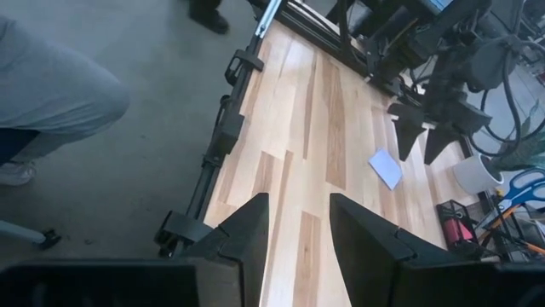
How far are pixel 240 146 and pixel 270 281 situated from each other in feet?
0.655

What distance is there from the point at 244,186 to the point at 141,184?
0.940m

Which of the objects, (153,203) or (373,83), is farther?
(153,203)

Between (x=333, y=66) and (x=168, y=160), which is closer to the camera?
(x=333, y=66)

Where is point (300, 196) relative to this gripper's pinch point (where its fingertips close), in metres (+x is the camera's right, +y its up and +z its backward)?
(0.032, -0.049, -0.336)

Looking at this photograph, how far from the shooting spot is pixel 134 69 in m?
1.455

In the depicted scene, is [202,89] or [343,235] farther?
[202,89]

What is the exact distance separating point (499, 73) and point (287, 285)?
431 millimetres

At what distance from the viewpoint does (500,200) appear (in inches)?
23.41

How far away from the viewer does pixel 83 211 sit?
1028 millimetres

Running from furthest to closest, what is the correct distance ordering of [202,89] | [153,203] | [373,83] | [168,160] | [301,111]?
[202,89] > [168,160] > [153,203] > [373,83] > [301,111]

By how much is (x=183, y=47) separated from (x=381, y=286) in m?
1.880

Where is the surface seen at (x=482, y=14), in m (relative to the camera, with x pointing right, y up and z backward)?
(0.343, 0.231, -0.450)

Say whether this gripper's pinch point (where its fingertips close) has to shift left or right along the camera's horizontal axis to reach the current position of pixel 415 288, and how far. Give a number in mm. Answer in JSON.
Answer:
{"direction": "right", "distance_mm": 17}

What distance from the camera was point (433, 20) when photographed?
64.6 centimetres

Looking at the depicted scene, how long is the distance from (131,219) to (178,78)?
841mm

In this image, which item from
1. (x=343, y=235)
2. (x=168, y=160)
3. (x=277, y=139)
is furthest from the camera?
(x=168, y=160)

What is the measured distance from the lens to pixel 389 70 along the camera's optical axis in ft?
2.469

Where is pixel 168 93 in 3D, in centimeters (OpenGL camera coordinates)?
(-56.6, 32.9, -147.9)

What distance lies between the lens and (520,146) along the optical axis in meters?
0.641

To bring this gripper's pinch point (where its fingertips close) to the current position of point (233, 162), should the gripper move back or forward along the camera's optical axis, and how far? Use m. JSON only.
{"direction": "forward", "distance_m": 0.303}

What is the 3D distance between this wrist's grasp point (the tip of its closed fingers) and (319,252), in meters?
0.333

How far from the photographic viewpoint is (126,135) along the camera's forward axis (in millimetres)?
1253

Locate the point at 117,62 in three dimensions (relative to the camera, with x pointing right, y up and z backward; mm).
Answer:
(-811, 476, -1421)

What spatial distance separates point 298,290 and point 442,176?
0.568 metres

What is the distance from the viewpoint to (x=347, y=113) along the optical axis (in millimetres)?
641

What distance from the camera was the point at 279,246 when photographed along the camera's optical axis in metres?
0.382
